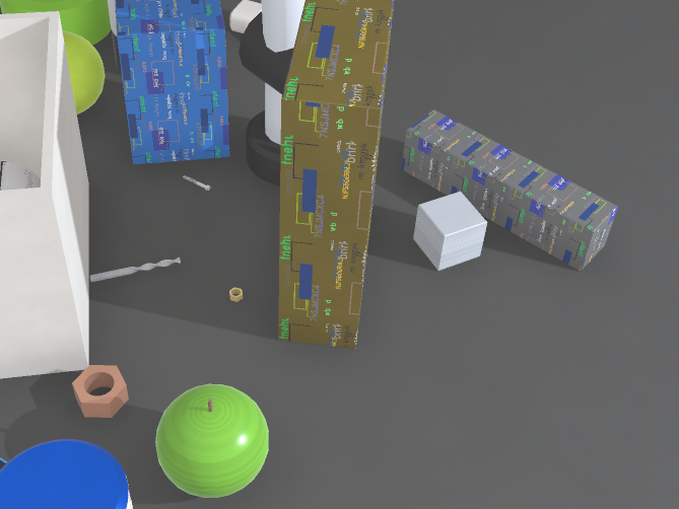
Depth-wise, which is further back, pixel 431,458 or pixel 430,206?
Probably pixel 430,206.
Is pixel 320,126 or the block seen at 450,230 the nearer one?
Pixel 320,126, it seems.
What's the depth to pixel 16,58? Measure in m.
0.729 meters from the camera.
